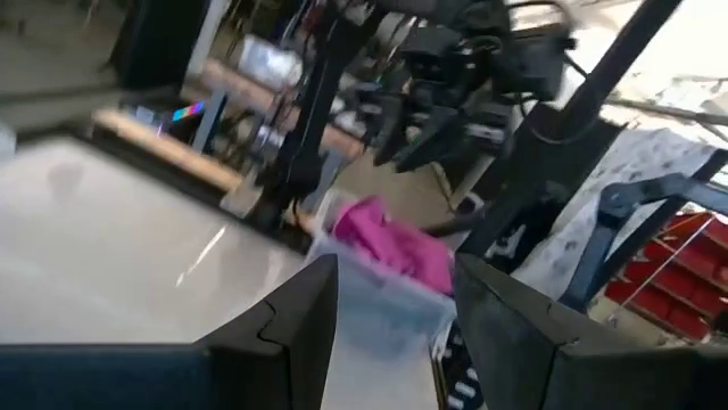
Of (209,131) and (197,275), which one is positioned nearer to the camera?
(197,275)

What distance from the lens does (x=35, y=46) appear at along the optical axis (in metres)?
2.807

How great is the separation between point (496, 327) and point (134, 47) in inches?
141.58

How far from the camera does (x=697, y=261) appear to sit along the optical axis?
3.884 m

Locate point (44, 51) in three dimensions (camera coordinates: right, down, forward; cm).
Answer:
(-247.8, -120.5, 281.4)

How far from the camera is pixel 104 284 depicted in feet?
1.397

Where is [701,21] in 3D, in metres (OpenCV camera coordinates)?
(3.411, -1.902, 3.723)

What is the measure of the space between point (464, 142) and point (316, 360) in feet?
1.094

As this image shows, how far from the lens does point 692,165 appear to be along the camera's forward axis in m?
2.189

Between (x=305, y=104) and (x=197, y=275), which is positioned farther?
(x=305, y=104)

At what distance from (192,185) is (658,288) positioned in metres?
5.004

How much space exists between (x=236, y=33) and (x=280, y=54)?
3480mm

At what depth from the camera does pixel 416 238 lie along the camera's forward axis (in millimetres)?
552

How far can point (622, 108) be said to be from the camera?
169.98 inches

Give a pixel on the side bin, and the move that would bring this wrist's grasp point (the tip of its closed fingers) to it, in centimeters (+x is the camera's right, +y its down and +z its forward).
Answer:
(387, 306), offset (1.9, 11.7, 39.9)

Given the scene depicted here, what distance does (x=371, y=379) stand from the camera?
0.513m

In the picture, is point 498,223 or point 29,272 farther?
point 498,223

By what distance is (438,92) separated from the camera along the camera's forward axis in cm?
38.0
